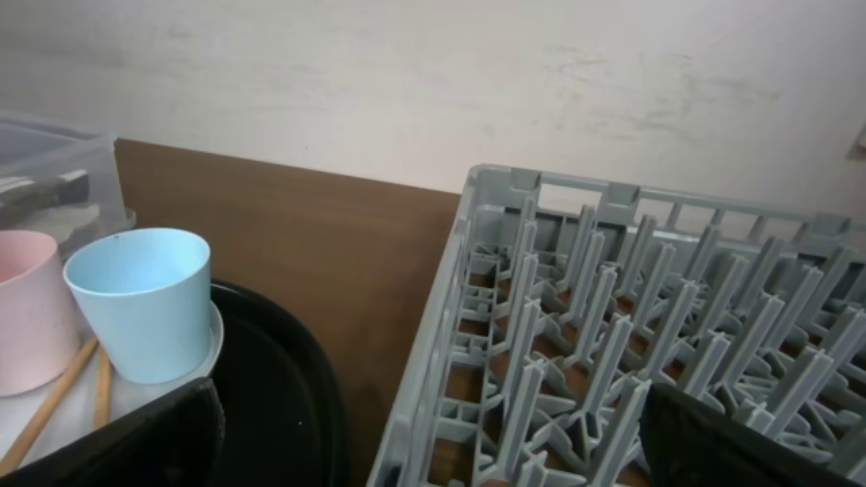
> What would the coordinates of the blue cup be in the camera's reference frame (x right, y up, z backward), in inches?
-7.8, -0.9, -11.6
